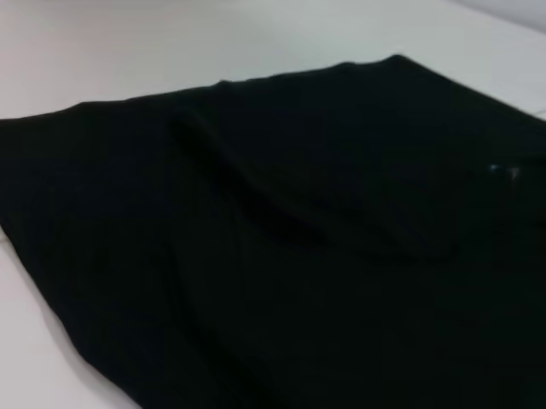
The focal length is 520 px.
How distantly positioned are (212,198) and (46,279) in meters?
0.125

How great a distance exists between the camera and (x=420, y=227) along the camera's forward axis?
36.8 centimetres

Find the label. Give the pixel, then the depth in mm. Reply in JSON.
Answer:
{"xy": [503, 172], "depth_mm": 455}

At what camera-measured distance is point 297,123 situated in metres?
0.493

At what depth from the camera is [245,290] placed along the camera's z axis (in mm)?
295

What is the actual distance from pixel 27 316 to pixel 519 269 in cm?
29.7

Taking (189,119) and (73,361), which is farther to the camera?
(189,119)

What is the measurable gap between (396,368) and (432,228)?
5.35 inches

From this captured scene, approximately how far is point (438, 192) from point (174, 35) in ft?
1.398

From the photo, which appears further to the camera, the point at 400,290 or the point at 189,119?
the point at 189,119

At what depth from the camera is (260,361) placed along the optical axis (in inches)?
10.02

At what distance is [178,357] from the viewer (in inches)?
10.00

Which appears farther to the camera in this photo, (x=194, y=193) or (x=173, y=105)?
(x=173, y=105)

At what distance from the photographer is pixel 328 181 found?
406 millimetres

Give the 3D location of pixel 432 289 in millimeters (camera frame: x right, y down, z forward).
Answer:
(100, 49, 316)

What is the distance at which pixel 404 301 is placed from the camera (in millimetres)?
304

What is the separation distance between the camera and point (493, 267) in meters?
0.342

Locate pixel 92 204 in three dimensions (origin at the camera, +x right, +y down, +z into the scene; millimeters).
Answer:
(-117, -3, 348)
